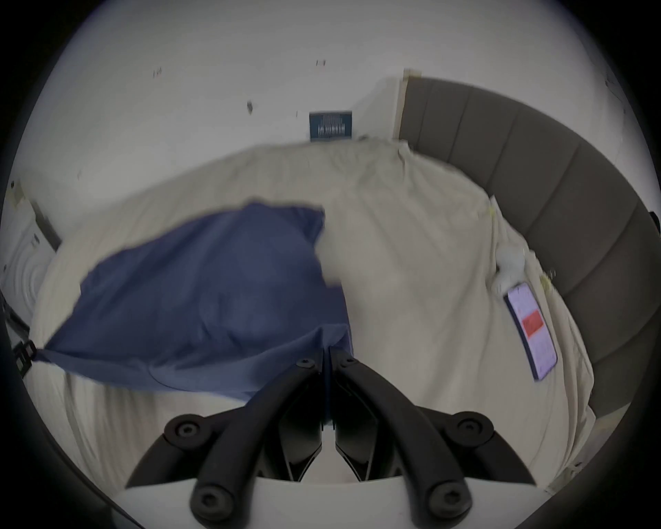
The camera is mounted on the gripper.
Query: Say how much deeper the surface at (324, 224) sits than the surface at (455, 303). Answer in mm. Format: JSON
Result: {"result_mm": 91}
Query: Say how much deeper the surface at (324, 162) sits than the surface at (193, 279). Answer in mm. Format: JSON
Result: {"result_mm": 276}
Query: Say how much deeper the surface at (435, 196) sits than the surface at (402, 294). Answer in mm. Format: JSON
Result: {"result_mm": 138}
